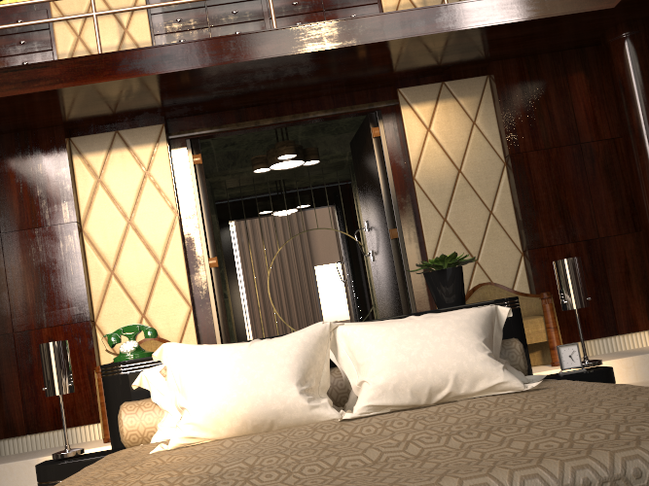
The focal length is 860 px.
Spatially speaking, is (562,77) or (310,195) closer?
(562,77)

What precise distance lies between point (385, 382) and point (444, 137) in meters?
3.41

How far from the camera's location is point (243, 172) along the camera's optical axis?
23.5 ft

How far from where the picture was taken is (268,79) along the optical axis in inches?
201

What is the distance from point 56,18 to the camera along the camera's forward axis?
4.76 metres

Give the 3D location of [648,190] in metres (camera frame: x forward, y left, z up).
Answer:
(5.11, -1.91, 0.31)

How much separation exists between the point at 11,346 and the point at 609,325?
363 centimetres

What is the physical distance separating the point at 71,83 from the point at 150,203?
38.0 inches

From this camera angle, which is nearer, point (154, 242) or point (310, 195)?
point (154, 242)

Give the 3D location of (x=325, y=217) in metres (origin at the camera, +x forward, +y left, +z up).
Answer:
(7.35, -0.01, 0.22)

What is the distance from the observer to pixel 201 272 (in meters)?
5.45

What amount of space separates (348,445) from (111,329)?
382cm

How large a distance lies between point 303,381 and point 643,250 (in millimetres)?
3663

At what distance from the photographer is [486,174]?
5.49 meters

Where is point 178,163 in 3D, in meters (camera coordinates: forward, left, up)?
(5.54, 0.94, 0.51)

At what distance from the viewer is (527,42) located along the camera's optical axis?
207 inches

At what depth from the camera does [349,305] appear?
23.8 feet

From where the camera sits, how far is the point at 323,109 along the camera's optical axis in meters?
5.63

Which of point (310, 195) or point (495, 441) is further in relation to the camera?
point (310, 195)

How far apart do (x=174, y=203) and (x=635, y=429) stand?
4297 millimetres

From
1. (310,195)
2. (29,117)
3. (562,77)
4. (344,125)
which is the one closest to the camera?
(29,117)

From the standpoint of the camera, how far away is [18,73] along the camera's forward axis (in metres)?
4.67

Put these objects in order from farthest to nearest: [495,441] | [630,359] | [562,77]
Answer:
[562,77]
[630,359]
[495,441]
